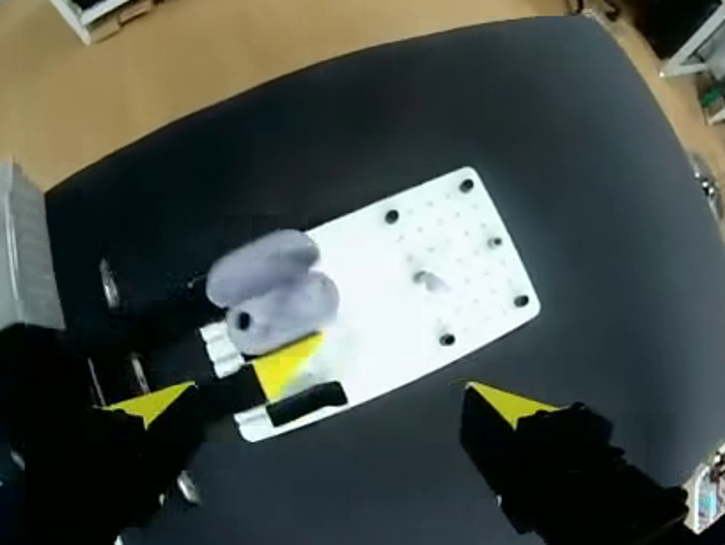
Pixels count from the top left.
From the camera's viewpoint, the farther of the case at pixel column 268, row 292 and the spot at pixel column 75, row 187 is the spot at pixel column 75, row 187.
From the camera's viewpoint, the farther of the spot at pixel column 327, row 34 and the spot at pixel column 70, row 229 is the spot at pixel column 327, row 34.
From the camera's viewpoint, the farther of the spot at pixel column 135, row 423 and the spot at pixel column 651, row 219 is the spot at pixel column 651, row 219.
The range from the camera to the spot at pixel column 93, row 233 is 337 mm.
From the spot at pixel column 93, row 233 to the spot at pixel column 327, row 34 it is 1267 mm.
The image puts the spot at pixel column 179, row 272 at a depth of 333 mm.
